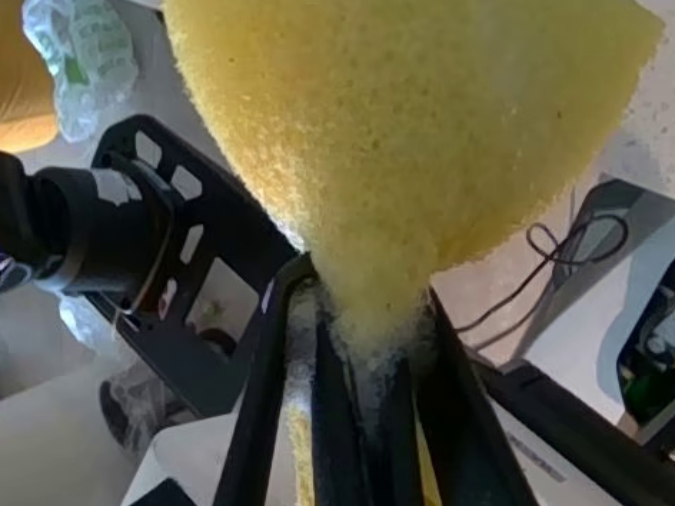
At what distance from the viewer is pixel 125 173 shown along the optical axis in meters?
0.657

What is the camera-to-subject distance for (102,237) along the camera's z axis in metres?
0.608

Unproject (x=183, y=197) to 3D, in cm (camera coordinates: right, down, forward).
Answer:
(-11.0, -3.8, 65.0)

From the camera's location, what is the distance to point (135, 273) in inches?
25.16

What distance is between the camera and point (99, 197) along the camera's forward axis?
61.4cm

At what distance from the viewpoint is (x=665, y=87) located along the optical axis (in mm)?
380

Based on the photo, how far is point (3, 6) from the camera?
7.172 feet

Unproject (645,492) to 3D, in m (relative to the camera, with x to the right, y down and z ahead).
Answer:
(0.165, 0.130, 0.503)

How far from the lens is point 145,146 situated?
2.230 ft

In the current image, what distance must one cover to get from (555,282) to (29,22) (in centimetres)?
150.0

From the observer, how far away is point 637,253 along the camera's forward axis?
1.115 meters

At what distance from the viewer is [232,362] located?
0.619 m

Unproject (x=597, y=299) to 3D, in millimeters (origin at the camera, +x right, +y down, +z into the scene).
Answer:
(314, 59, 1154)
